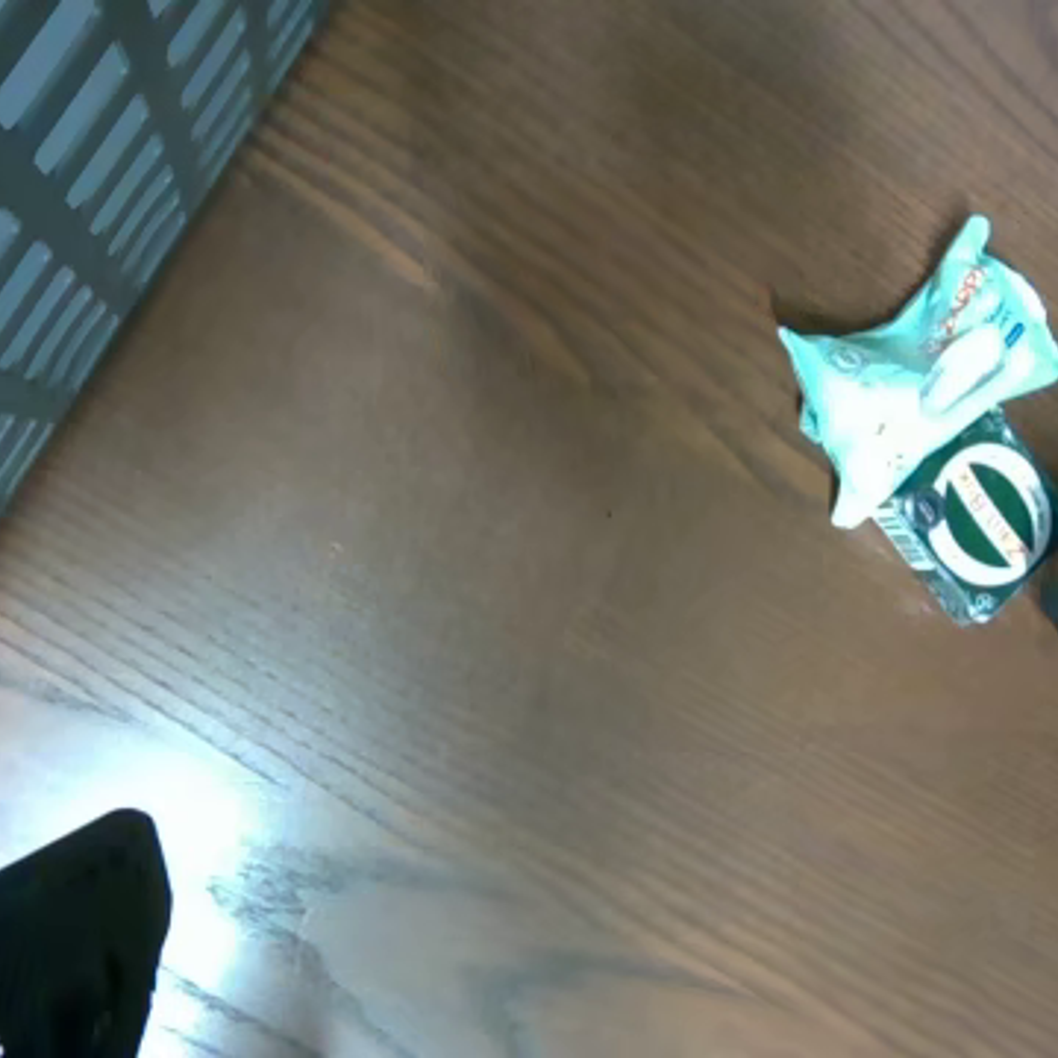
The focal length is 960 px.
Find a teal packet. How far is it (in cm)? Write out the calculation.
Location: (974, 518)
Edge pixels: (929, 457), (1028, 581)
Apparent size = sqrt((1028 - 929)^2 + (581 - 457)^2) = 159 px
Real size: about 6.5 cm
Depth = focal length * real size / apparent size = 960 * 6.5 / 159 = 39.2 cm
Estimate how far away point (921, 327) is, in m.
0.373
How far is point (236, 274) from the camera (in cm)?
33.2
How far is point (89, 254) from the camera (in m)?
0.251
